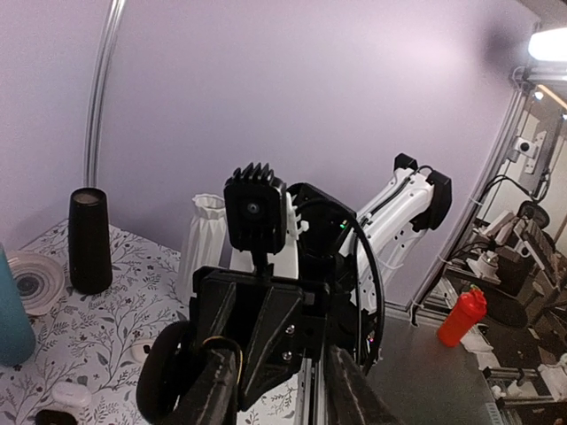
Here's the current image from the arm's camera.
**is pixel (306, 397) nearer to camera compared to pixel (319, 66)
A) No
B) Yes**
B

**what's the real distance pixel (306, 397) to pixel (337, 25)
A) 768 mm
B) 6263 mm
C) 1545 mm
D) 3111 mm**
A

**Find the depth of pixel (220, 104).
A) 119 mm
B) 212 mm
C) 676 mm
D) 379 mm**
C

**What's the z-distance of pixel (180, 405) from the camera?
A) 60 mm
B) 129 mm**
A

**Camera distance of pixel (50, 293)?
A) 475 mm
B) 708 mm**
A

